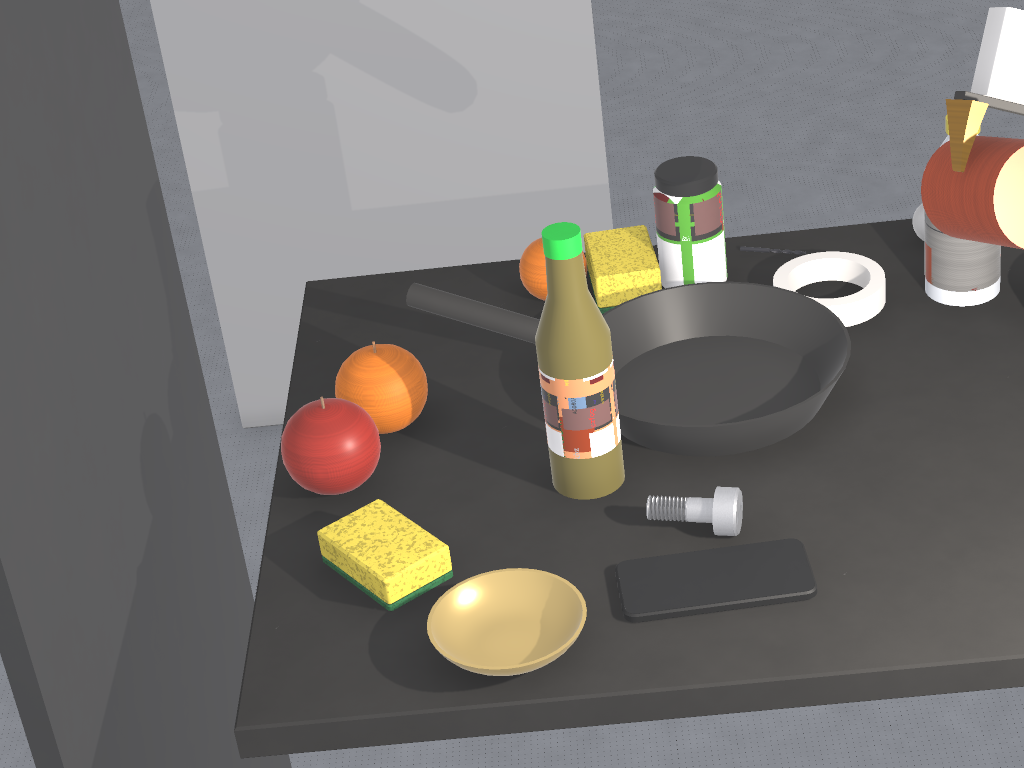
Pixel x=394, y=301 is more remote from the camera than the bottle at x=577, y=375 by 0.38 m.
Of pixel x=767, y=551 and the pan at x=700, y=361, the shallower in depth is pixel x=767, y=551.
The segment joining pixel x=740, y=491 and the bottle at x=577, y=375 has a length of 0.16 m.
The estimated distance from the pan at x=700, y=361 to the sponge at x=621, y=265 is 0.15 m.
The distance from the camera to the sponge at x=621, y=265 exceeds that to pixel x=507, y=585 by 0.36 m.
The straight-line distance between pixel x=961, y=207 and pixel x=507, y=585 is 0.44 m.
